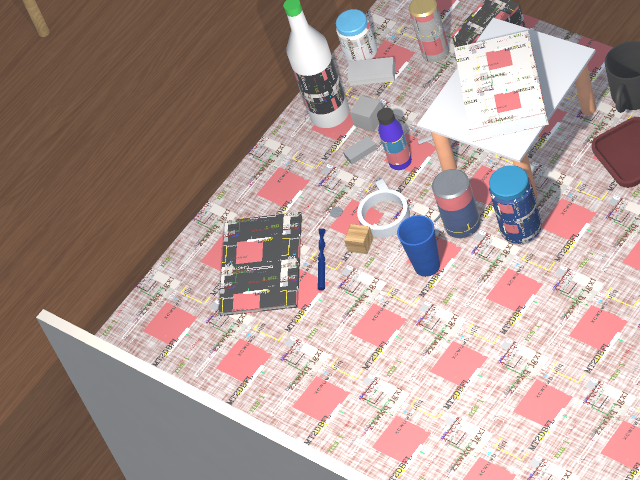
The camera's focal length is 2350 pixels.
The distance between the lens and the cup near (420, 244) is 13.2 feet.
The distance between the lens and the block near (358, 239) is 13.7 feet.
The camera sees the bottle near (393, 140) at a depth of 13.9 feet.
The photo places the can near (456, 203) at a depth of 13.4 feet.
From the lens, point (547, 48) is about 13.7 feet away.
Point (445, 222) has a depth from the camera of 13.6 feet.
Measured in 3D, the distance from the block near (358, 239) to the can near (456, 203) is 0.7 feet.
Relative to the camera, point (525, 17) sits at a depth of 14.6 feet.
